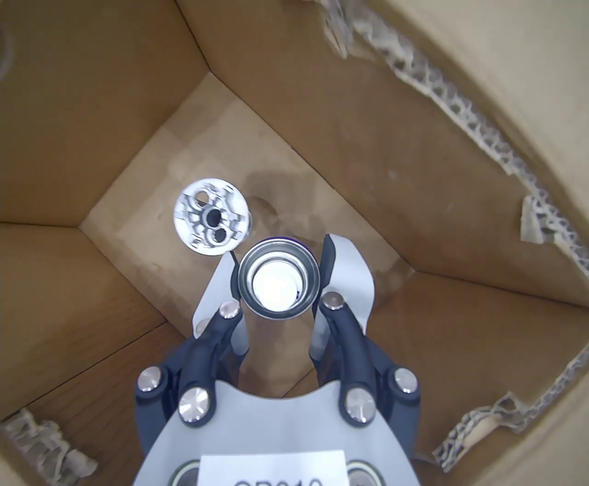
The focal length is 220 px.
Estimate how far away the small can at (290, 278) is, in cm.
10.3
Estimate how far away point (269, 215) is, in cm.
22.8
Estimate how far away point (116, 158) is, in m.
0.213
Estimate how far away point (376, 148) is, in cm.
12.0
